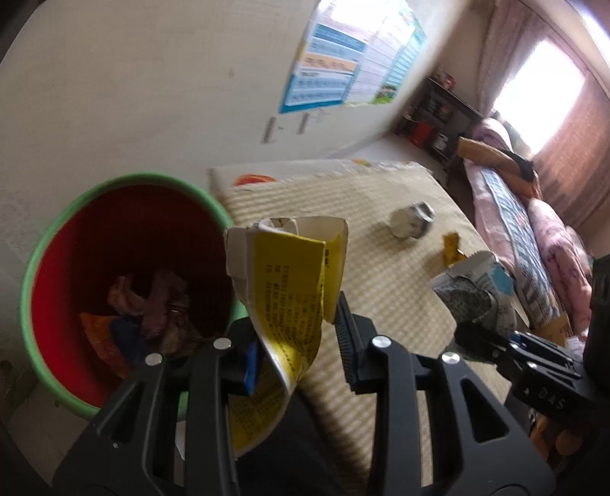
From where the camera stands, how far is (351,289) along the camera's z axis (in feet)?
0.815

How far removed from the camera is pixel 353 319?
0.315 feet

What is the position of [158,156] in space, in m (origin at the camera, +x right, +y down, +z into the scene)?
(-0.277, -0.160, 0.366)

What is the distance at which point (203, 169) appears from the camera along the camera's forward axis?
1.660 feet

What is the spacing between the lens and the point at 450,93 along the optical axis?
1.640 meters

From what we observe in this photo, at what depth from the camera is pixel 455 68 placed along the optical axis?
1593mm

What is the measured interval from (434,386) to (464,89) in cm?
286.3

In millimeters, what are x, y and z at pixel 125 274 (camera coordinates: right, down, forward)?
(-262, 51, 269)

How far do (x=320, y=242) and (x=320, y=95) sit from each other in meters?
0.764

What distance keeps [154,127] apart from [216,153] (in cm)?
19.9

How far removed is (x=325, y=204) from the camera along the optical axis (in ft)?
1.052

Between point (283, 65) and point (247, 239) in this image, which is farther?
point (283, 65)

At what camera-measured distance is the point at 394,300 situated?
261 mm

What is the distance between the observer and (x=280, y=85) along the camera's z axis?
0.497m

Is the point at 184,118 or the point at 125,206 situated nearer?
the point at 125,206

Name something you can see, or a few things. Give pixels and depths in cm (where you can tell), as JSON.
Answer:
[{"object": "bag", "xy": [477, 298], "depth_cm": 12.7}, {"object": "bed", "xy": [534, 247]}]

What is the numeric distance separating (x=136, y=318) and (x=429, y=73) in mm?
2711

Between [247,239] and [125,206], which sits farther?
[125,206]
